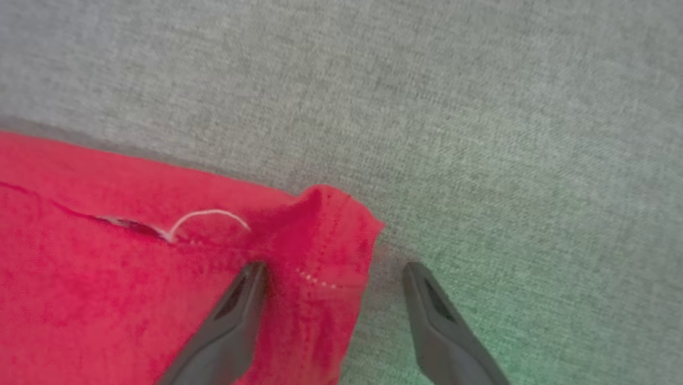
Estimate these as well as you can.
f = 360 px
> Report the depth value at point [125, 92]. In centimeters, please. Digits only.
10.6
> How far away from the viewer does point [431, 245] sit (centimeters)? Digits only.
9.6
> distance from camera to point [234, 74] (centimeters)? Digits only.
10.6
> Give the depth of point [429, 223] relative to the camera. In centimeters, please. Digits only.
9.7
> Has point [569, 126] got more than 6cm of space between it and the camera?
yes
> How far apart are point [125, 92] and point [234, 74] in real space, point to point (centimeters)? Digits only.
3.3
